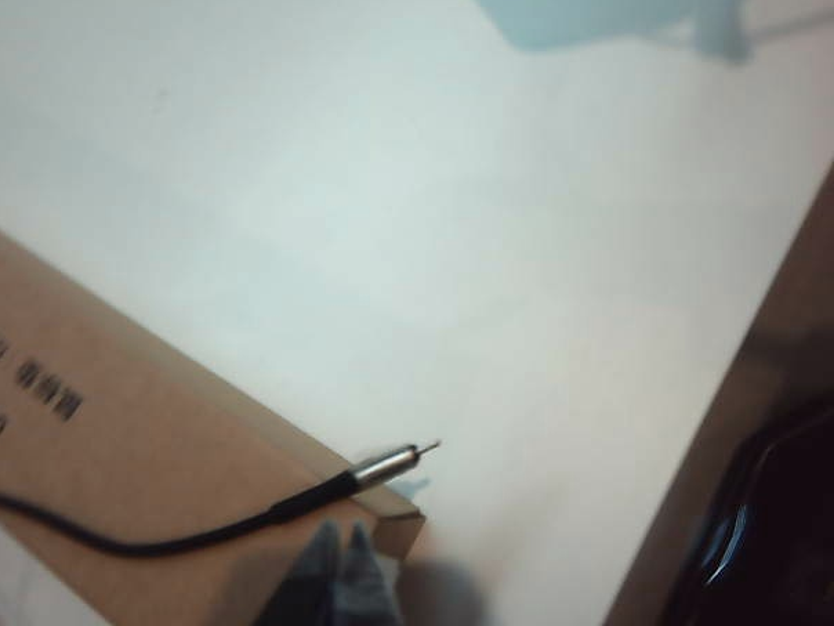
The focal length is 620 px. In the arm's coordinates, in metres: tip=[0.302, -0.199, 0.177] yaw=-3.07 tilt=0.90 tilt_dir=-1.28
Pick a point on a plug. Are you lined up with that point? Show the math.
Plug: at (395, 458)
Going straight down, the gripper lands at: (479, 543)
Error right in the picture ≈ -0.012 m
Error up in the picture ≈ 0.022 m
Picture right, in the arm's axes = (cos(yaw), sin(yaw)) = (cos(-3.07), sin(-3.07)) = (-0.997, -0.072)
Picture up, in the arm's axes = (-sin(yaw), cos(yaw)) = (0.072, -0.997)
Move = error right * picture right + error up * picture up = -0.012 * (-0.997, -0.072) + 0.022 * (0.072, -0.997) = (0.014, -0.021) m
Target = tip + move = (0.302, -0.199) + (0.014, -0.021) = (0.316, -0.220) m
Length of the move = sqrt(0.014^2 + (-0.021)^2) = 0.025 m
Lined up (within 0.02 m)? 0.025 >= 0.02, so no
